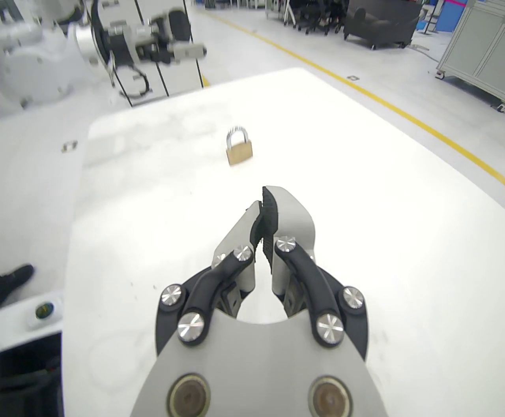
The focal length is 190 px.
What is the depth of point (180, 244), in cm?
24.2
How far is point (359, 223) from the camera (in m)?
0.243
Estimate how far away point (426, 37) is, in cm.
311.5
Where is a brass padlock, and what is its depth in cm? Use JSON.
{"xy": [239, 152], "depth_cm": 31.7}
